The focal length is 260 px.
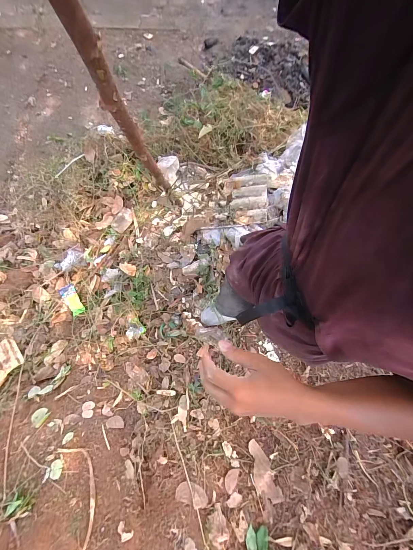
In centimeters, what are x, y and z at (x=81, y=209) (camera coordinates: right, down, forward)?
(-69.2, -36.1, 142.2)

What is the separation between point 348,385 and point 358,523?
909mm

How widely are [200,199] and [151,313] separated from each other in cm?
65.6

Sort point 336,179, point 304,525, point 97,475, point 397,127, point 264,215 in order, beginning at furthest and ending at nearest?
point 264,215, point 97,475, point 304,525, point 336,179, point 397,127

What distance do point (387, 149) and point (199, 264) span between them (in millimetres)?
1102

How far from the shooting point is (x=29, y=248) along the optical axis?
4.940ft

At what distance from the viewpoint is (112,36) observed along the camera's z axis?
6.806 ft

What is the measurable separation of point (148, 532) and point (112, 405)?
43.9 cm

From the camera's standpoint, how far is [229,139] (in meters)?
1.343

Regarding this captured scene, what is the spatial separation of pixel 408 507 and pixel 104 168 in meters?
1.938

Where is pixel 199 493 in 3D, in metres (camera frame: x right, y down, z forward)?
(-0.025, 0.770, 0.902)

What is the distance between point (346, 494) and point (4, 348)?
1.553 metres

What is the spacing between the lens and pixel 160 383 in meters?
1.143

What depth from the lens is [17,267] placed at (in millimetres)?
1450

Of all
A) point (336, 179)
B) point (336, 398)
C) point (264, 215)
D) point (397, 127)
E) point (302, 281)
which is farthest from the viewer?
point (264, 215)

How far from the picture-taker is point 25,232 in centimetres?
154.4

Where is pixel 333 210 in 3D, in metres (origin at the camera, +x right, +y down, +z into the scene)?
(0.147, -0.075, 0.297)

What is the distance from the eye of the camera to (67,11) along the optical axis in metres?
0.166

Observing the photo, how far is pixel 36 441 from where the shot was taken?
1.022 metres

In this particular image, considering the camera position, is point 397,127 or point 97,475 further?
point 97,475

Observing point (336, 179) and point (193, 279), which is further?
point (193, 279)

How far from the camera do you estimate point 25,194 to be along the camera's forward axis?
5.024 feet

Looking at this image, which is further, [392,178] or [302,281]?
[302,281]
